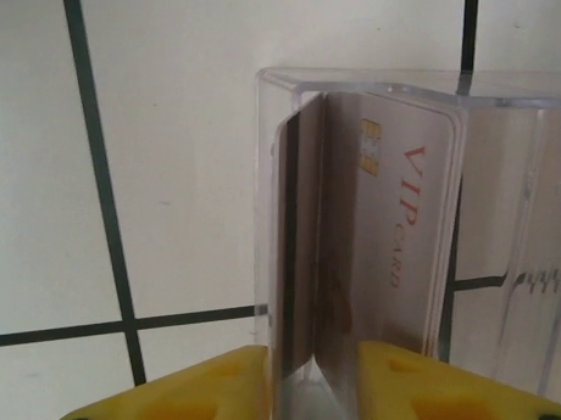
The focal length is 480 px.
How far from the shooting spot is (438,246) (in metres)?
0.081

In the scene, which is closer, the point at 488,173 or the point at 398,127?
the point at 398,127

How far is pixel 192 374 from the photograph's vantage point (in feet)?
0.255

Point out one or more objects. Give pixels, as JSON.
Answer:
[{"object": "greyish card", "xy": [394, 233]}, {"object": "dark band", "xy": [292, 233]}]

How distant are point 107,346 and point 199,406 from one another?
85mm

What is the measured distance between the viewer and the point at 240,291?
0.476 feet

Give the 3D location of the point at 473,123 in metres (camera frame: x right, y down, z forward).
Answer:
(0.055, -0.025, 0.134)

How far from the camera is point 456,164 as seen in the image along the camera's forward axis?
0.249ft

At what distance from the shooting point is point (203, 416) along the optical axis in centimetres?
7.2

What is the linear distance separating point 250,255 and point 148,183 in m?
0.035

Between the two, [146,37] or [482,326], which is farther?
[482,326]

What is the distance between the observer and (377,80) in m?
0.115

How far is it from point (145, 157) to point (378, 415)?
89 mm

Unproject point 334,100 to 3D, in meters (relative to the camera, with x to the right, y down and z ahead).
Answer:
(0.012, -0.025, 0.109)

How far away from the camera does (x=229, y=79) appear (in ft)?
0.403

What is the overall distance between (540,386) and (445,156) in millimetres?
140

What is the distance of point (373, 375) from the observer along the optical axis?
7.5 cm

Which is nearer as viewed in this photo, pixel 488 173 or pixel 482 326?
pixel 488 173
